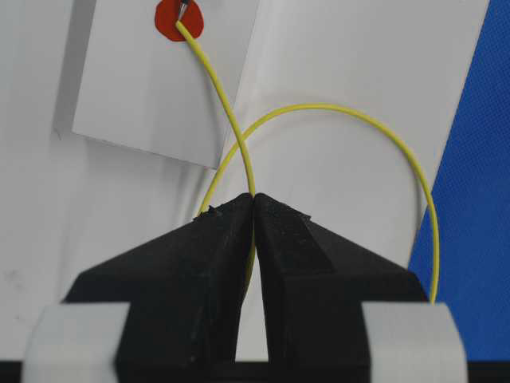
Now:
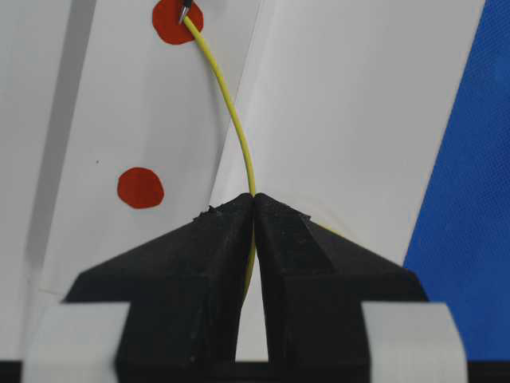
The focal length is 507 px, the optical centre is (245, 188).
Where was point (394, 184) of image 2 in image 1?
[439, 40]
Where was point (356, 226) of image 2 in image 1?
[399, 85]
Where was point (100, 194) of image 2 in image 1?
[137, 24]
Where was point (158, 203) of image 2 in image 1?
[198, 36]
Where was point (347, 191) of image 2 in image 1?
[389, 46]
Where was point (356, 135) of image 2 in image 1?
out of view
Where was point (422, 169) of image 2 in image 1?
[468, 24]
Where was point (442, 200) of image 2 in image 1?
[488, 60]
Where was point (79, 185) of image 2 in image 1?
[115, 15]
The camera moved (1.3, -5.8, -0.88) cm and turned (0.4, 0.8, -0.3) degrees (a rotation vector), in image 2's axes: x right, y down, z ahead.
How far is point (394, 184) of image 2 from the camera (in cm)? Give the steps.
In image 1: (439, 40)
Lens distortion: small
With the camera's turn undone = (439, 40) rotated by (-0.4, -0.8, 0.3) degrees = (431, 46)
Disparity in y = 46 - 184 = -138 px
Pixels from centre = 46 - 188 = -142 px
Depth = (focal length · move down - pixels from centre · move ahead) / disparity = (507 · (-5.8) - (-142) · (-0.88)) / (-138) = (-2940.6 - 124.96) / (-138) = -3065.56 / (-138) = 22.2 cm
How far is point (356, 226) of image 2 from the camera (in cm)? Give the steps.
In image 1: (399, 85)
Lens distortion: small
With the camera's turn undone = (399, 85) rotated by (-0.4, -0.8, 0.3) degrees = (392, 90)
Disparity in y = 90 - 226 = -136 px
Pixels from centre = 90 - 188 = -98 px
Depth = (focal length · move down - pixels from centre · move ahead) / disparity = (507 · (-5.8) - (-98) · (-0.88)) / (-136) = (-2940.6 - 86.24) / (-136) = -3026.84 / (-136) = 22.3 cm
